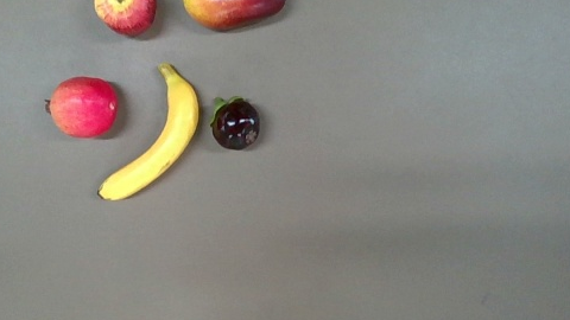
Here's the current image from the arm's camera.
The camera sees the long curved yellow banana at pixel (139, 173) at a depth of 57.7 cm.
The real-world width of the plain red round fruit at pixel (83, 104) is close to 8.1 cm.
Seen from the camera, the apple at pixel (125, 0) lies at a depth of 52.1 cm.
